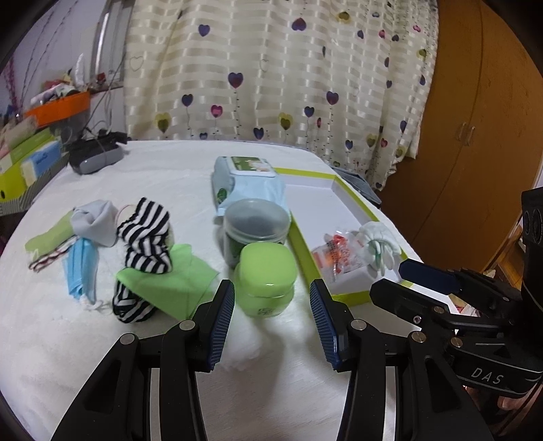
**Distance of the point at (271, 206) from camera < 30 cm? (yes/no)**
Yes

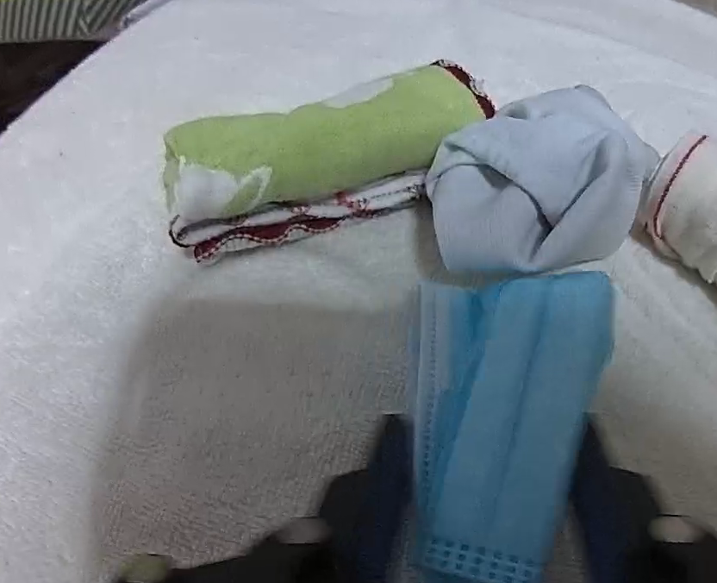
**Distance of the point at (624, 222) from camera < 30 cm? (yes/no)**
Yes

